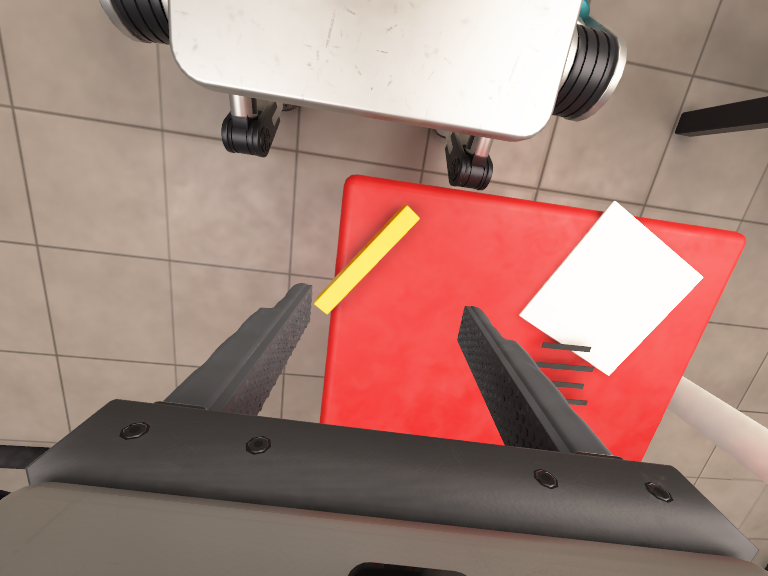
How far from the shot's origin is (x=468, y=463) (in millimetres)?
70

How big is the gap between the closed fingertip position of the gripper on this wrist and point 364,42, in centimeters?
25.0

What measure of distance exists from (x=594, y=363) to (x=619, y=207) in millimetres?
219

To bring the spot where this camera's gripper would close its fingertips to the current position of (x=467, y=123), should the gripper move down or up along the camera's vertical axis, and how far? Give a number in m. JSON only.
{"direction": "up", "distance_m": 0.174}

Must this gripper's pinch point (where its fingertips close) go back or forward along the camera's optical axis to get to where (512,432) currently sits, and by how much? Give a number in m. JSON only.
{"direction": "back", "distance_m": 0.085}

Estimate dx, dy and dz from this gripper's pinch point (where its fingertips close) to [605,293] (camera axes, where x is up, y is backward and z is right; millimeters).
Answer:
(8, -239, 293)

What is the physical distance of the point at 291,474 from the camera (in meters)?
0.06

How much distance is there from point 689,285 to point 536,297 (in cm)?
21.1

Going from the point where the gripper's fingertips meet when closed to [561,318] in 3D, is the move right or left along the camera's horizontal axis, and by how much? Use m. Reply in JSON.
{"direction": "right", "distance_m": 0.238}

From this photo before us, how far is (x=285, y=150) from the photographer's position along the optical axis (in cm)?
78.3

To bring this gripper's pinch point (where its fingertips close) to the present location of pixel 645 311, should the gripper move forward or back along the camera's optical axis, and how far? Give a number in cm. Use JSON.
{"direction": "forward", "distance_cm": 25.2}

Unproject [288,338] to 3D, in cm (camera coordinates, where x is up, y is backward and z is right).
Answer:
(-2.3, -15.4, -4.4)

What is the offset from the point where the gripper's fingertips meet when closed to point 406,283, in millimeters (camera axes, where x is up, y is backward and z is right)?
(21, -218, 27)

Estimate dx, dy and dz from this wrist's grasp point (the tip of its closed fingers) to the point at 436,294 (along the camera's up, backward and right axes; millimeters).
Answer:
(7, -226, 66)

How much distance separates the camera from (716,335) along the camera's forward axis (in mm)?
1036

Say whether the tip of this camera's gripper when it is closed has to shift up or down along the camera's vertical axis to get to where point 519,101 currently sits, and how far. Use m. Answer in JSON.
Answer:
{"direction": "up", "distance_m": 0.194}

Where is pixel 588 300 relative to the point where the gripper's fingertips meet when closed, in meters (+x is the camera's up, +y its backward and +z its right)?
(-0.001, -0.240, 0.271)

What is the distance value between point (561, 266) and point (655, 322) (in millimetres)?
172

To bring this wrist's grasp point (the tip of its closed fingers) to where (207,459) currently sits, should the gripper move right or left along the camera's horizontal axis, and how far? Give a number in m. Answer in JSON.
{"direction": "left", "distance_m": 0.034}

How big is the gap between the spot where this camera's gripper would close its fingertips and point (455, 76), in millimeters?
244
